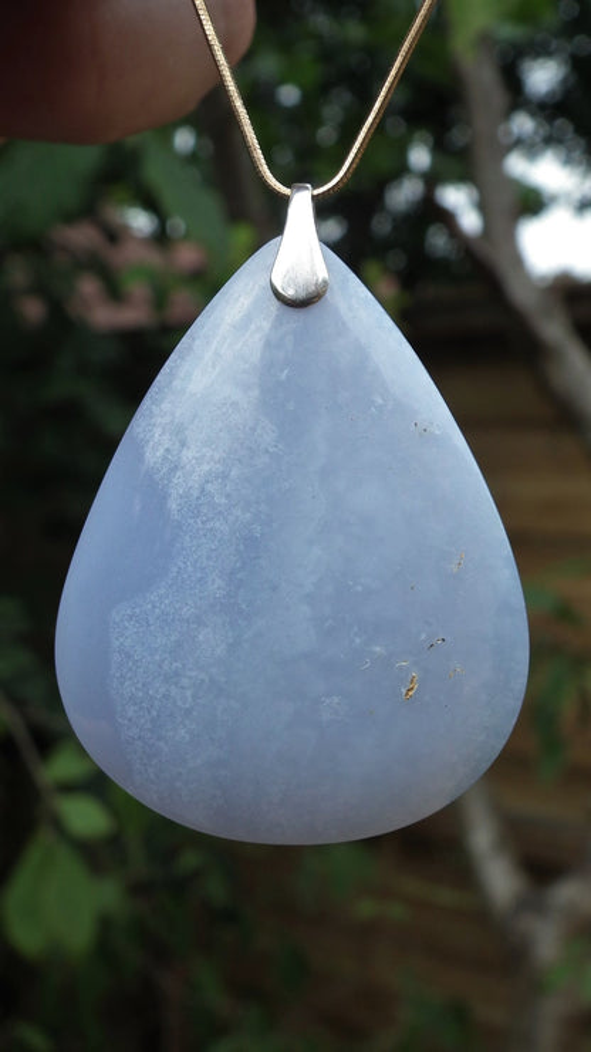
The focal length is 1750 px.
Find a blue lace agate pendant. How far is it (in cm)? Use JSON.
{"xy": [290, 575], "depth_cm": 13.7}
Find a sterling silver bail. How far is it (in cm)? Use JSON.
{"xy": [300, 253], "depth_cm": 14.2}
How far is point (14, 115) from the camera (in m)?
0.17
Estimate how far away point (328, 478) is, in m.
0.14
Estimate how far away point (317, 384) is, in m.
0.14
